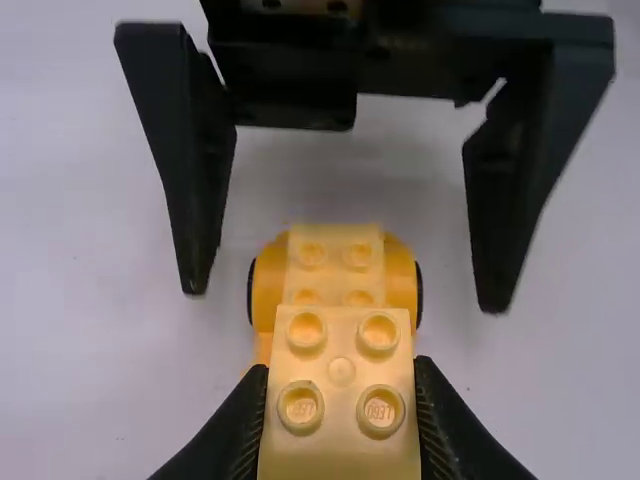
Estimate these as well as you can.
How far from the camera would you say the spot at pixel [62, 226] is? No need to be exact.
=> 7 inches
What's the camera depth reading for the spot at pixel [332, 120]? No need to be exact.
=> 6 inches
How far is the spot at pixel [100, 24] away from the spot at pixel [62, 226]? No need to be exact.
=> 7 inches
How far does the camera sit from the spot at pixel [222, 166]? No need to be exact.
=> 6 inches
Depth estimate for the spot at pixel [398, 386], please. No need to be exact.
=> 3 inches
